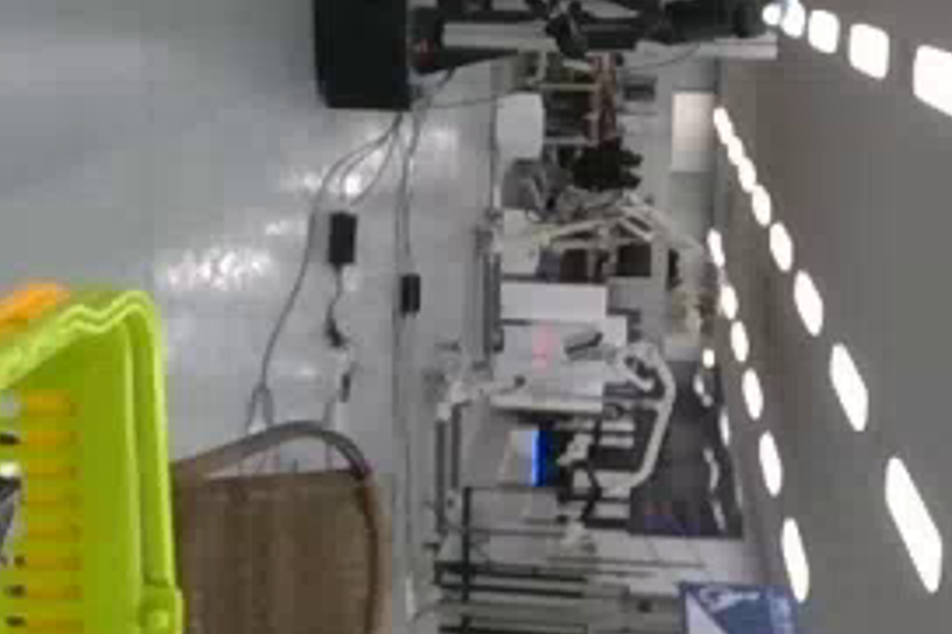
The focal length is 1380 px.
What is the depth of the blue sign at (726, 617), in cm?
704.3
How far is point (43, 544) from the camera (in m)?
0.510
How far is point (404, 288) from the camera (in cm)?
658.1
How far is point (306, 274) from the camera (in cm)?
458.8
